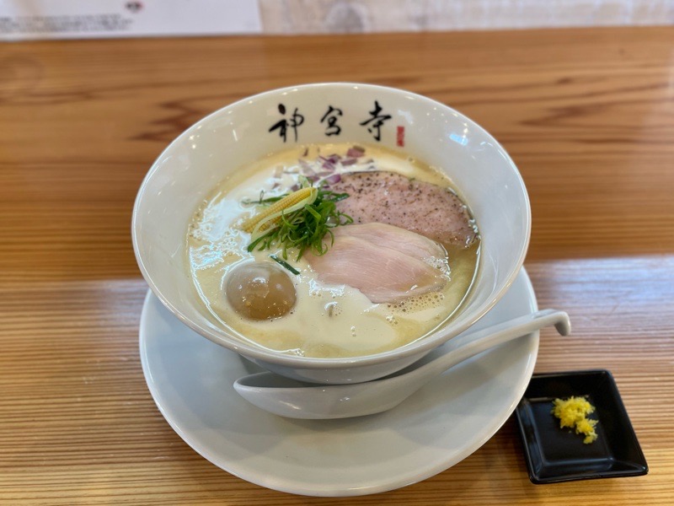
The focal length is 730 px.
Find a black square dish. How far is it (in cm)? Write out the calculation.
Position in the image: (569, 444)
Edges: (521, 399), (646, 468)
Span in the image = sqrt((646 - 521)^2 + (468 - 399)^2) = 143 px
Physical span ≈ 7.9 cm
Depth = focal length * physical span / span in the image = 730 * 7.9 / 143 = 40.3 cm
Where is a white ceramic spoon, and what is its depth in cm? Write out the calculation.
Position in the image: (391, 385)
Edges: (252, 403), (570, 325)
Span in the image = sqrt((570 - 252)^2 + (403 - 325)^2) = 327 px
Physical span ≈ 17.3 cm
Depth = focal length * physical span / span in the image = 730 * 17.3 / 327 = 38.6 cm
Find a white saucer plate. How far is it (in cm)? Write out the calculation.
Position in the image: (345, 440)
Edges: (160, 410), (510, 413)
Span in the image = sqrt((510 - 160)^2 + (413 - 410)^2) = 350 px
Physical span ≈ 18.8 cm
Depth = focal length * physical span / span in the image = 730 * 18.8 / 350 = 39.2 cm
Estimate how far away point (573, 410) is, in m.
0.41
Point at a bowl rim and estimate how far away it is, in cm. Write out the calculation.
Position in the image: (326, 362)
Edges: (134, 250), (528, 244)
Span in the image = sqrt((528 - 134)^2 + (250 - 244)^2) = 394 px
Physical span ≈ 18.8 cm
Depth = focal length * physical span / span in the image = 730 * 18.8 / 394 = 34.8 cm
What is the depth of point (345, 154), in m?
0.54
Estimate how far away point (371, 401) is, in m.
0.39
